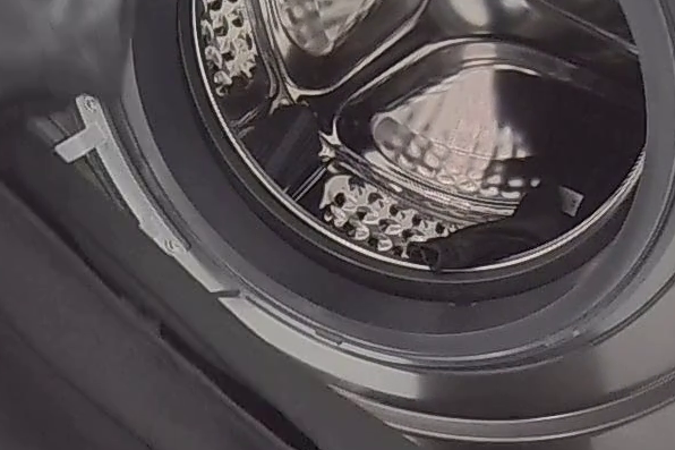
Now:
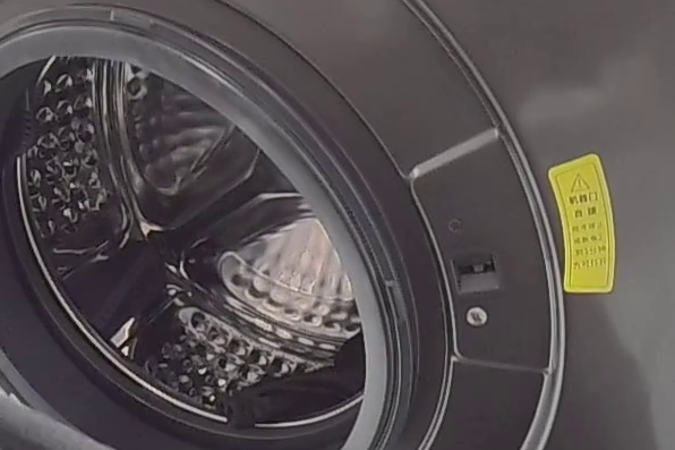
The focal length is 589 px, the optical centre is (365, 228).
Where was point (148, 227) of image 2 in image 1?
[298, 92]
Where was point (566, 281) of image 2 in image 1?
out of view
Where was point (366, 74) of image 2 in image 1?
out of view
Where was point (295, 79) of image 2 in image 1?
out of view
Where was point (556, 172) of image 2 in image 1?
out of view
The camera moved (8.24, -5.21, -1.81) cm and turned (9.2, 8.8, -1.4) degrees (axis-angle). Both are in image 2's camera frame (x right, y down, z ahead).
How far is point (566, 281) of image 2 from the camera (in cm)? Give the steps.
Match in image 1: out of view, so can't triangulate
Estimated depth ≈ 22.1 cm
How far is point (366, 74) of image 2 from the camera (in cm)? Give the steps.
Match in image 1: out of view, so can't triangulate
Estimated depth ≈ 21.7 cm
